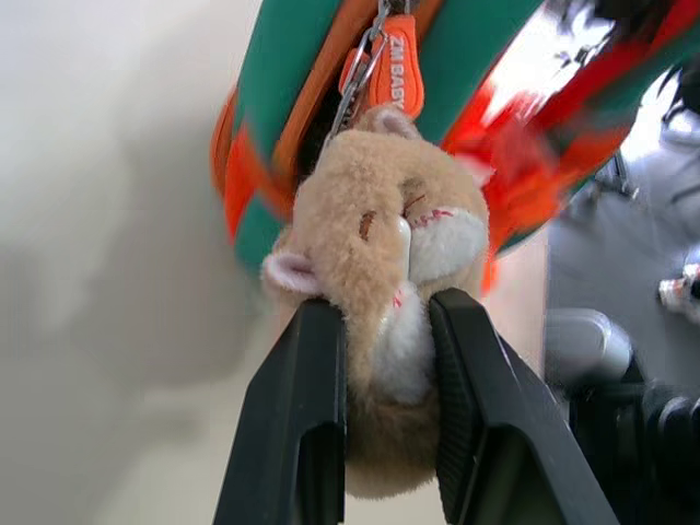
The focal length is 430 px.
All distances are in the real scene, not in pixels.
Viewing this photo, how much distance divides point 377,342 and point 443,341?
0.46 inches

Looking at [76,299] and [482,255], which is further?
[76,299]

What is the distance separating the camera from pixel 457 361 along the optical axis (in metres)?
0.07

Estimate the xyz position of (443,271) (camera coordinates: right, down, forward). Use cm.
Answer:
(2.0, 0.2, 8.9)

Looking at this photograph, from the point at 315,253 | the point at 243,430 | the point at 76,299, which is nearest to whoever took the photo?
the point at 243,430

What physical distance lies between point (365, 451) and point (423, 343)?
0.02m

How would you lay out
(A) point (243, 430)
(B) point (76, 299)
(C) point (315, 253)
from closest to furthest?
(A) point (243, 430), (C) point (315, 253), (B) point (76, 299)

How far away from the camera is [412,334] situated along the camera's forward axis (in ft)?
0.26

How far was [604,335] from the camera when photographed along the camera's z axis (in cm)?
43.6

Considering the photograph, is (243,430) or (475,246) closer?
(243,430)

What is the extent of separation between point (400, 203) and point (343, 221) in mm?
13

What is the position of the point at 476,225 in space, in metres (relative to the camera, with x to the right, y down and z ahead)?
(0.028, -0.008, 0.094)

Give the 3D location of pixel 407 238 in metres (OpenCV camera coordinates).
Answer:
(0.012, -0.005, 0.087)

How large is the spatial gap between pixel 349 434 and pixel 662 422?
0.39 m

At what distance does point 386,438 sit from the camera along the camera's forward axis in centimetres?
7.4

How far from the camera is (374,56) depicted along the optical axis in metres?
0.12

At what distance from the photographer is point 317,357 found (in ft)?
0.22

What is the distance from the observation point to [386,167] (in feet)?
0.30

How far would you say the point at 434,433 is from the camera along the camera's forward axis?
75mm

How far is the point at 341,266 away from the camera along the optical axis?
0.08 metres

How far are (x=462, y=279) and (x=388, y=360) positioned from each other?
27 mm
